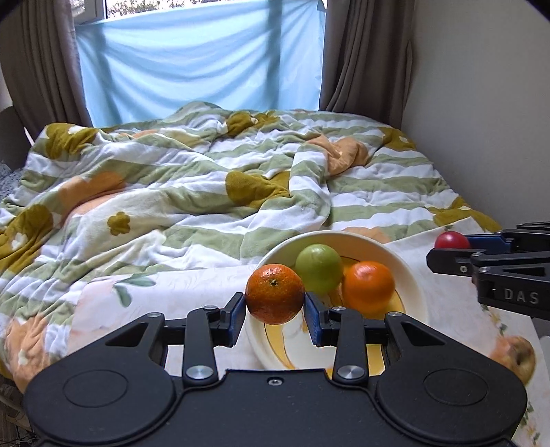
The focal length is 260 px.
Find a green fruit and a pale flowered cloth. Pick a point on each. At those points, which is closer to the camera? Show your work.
Green fruit: pixel (319, 268), depth: about 24.8 cm
Pale flowered cloth: pixel (193, 285), depth: about 28.6 cm
Comparison: 24.8 < 28.6
Closer to the camera: green fruit
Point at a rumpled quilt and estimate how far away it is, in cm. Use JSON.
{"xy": [193, 179], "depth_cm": 65.3}
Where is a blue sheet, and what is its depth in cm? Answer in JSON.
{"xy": [203, 65], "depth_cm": 103.0}
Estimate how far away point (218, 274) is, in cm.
30.8
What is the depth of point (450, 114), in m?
0.78
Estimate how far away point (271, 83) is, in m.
1.17
